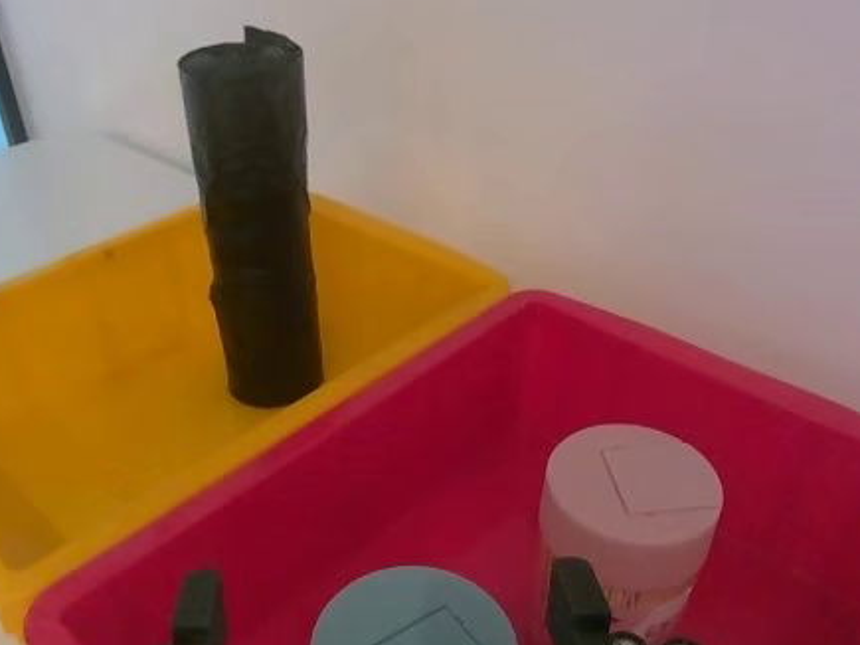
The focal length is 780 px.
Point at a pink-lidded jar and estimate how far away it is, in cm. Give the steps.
Position in the image: (633, 495)
Edge pixels: (541, 544), (707, 556)
Apparent size = sqrt((707 - 541)^2 + (556 - 544)^2) = 166 px
Actual size ≈ 4.6 cm
Depth = focal length * actual size / apparent size = 780 * 4.6 / 166 = 21.6 cm
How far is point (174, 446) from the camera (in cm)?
36.8
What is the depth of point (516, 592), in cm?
29.6
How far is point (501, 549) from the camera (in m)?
0.31
